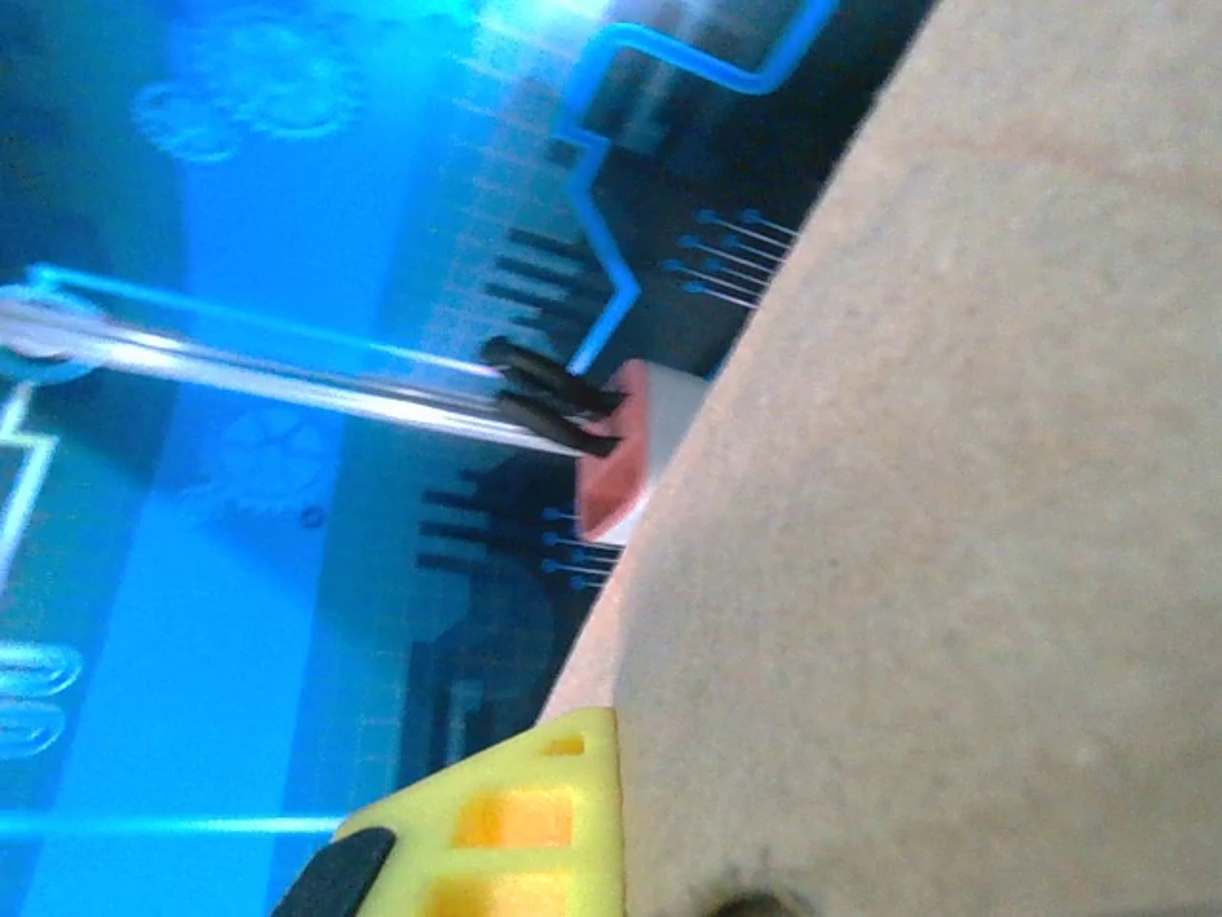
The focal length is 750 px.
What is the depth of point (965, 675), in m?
0.048
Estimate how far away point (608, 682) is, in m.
0.090
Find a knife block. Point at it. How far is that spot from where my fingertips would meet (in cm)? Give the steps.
Where the fingertips would meet: at (625, 744), depth: about 9.3 cm
Knife block: at (659, 405), depth: about 59.1 cm
Ahead = object depth - fingertip depth = 59.1 - 9.3 = 49.8 cm
Right of the fingertips: about 3.5 cm
Down from the fingertips: about -8.2 cm
Straight-line distance = sqrt(ahead^2 + right^2 + down^2) = sqrt(49.8^2 + 3.5^2 + (-8.2)^2) = 50.6 cm
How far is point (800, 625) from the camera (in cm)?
6.2
